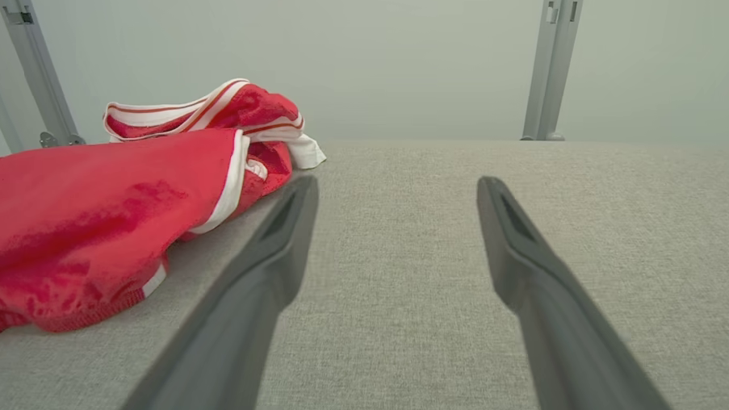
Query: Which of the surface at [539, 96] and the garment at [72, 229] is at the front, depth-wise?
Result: the garment at [72, 229]
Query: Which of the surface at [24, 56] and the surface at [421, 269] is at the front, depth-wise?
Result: the surface at [421, 269]
